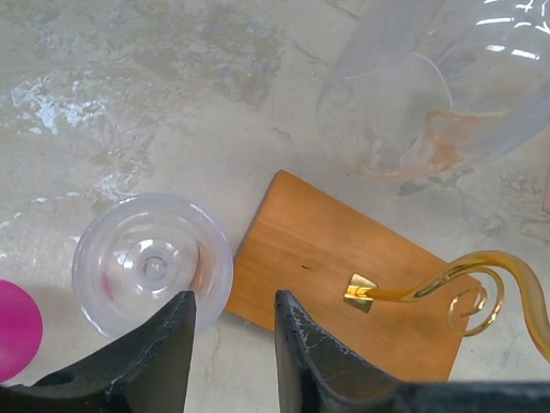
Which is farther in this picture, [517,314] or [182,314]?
[517,314]

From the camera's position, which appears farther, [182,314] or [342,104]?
[342,104]

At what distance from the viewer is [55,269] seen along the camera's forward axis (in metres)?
0.30

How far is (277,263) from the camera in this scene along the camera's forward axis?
0.33m

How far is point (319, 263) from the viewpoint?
335 mm

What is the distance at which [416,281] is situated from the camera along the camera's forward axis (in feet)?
1.18

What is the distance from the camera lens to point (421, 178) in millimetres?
400

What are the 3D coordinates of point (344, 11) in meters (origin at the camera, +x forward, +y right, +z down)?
(0.403, 0.065, -0.184)

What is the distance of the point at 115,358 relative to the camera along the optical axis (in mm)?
82

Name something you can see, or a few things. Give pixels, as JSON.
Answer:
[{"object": "clear wine glass", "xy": [152, 264]}]

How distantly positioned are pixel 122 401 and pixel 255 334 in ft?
0.92

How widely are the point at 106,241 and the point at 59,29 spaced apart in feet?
0.83

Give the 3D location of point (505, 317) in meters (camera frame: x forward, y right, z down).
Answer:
(0.406, 0.224, 0.108)

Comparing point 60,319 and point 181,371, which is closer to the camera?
point 181,371

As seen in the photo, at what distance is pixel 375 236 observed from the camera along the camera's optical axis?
0.35m

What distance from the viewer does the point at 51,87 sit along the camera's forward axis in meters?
0.32

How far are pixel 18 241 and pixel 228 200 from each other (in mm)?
159

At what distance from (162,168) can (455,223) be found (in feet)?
0.91
